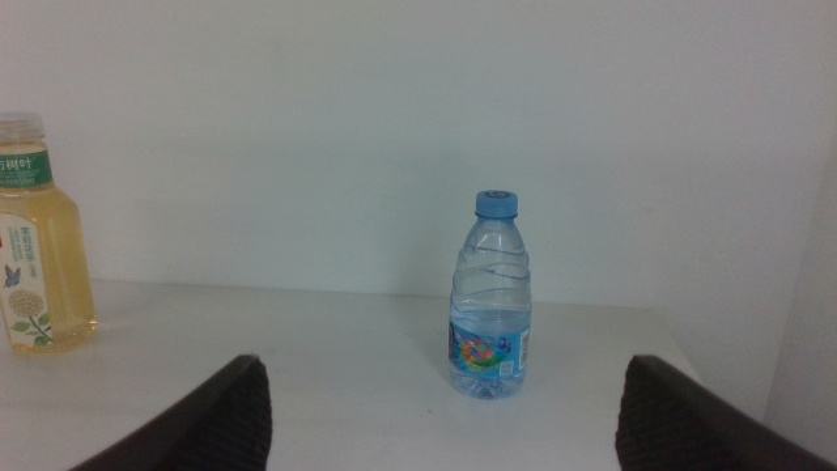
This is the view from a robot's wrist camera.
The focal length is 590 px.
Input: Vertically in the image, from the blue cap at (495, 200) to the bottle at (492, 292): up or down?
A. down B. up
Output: A.
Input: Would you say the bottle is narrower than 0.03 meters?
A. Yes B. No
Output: B.
